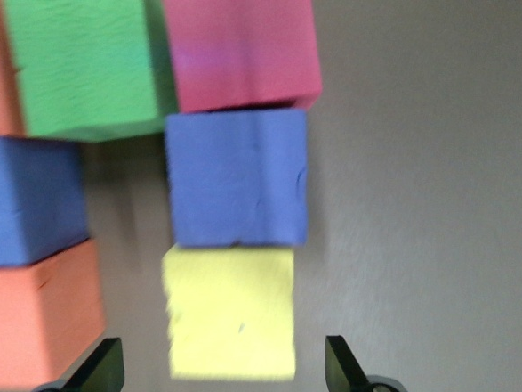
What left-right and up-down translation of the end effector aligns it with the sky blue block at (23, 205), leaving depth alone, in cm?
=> 9.8 cm left / 6.4 cm up
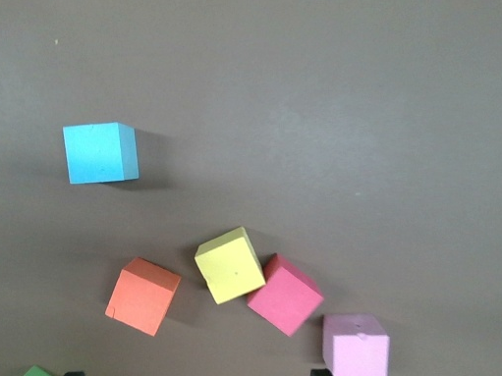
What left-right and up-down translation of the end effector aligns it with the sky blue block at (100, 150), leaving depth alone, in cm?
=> 11.5 cm left / 12.1 cm up
